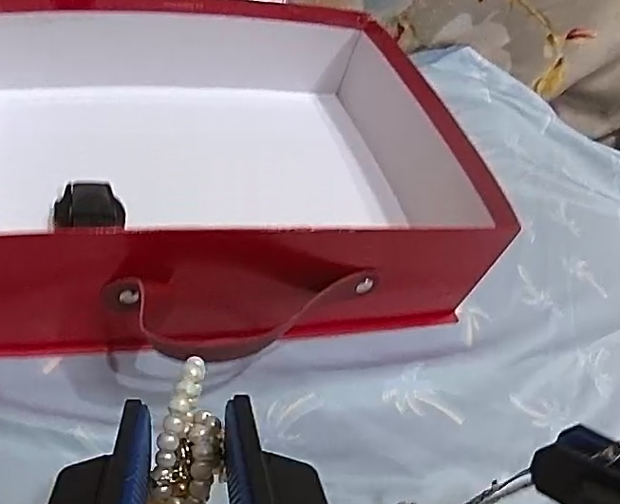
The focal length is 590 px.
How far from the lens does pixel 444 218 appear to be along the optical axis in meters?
0.403

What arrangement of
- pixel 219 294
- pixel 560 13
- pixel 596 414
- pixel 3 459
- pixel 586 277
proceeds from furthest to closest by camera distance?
pixel 560 13 > pixel 586 277 > pixel 596 414 > pixel 219 294 > pixel 3 459

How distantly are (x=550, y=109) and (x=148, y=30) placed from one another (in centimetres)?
48.7

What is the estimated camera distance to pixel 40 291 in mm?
248

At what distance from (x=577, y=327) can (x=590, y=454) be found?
0.293 meters

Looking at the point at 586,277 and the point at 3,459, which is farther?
the point at 586,277

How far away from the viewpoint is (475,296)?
0.427 metres

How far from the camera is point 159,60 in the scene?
1.435 feet

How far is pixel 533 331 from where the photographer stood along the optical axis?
1.364 ft

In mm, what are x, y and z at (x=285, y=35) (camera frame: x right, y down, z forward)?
(-15, -178, 461)

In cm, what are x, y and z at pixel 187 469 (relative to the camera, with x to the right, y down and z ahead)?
(-2.6, 4.9, 12.3)

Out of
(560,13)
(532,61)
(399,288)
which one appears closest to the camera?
(399,288)

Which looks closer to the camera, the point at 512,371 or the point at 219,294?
the point at 219,294

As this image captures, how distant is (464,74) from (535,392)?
0.398m

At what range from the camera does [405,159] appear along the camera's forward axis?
1.450ft

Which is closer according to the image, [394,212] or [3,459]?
[3,459]

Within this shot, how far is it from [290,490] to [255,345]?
0.622 feet

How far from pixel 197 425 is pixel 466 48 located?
0.631 metres

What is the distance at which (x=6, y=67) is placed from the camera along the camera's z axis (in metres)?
0.390

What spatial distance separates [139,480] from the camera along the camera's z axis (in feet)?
0.308

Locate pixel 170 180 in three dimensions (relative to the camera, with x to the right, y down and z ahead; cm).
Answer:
(-9.6, -5.0, 39.4)

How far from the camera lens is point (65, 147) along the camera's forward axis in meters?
0.384

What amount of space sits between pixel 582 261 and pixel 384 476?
33.7 centimetres
